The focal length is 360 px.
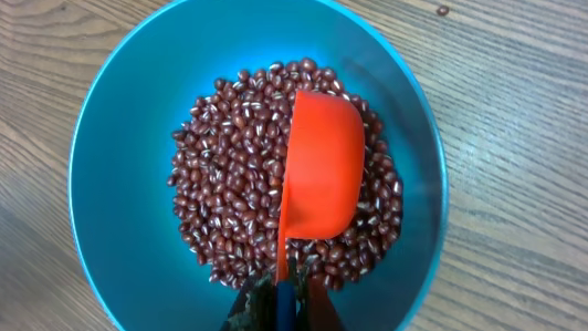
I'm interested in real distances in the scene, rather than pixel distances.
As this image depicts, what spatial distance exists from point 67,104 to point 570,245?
0.373 metres

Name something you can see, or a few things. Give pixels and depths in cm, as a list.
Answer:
- beans (222, 189): 19.9 cm
- scoop (323, 166): 12.9 cm

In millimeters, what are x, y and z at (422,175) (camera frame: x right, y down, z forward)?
(53, 4, 146)

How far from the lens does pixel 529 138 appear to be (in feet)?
0.661

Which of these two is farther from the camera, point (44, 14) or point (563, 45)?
point (44, 14)

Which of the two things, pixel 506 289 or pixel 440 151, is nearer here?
pixel 440 151

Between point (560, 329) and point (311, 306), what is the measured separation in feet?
0.656

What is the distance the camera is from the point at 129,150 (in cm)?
19.3

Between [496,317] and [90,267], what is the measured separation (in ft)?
0.726

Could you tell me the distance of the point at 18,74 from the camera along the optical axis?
31.9 cm

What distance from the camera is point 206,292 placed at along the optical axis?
0.651 feet

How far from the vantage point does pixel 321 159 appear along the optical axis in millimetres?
128

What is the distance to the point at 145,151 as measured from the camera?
0.202 meters

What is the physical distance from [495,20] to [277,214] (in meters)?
0.168

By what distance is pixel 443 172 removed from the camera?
0.389ft

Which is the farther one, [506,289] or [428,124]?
[506,289]

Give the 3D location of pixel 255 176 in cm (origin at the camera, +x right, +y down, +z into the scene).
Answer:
(-2.0, 0.6, 18.8)

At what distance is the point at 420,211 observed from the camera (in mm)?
151
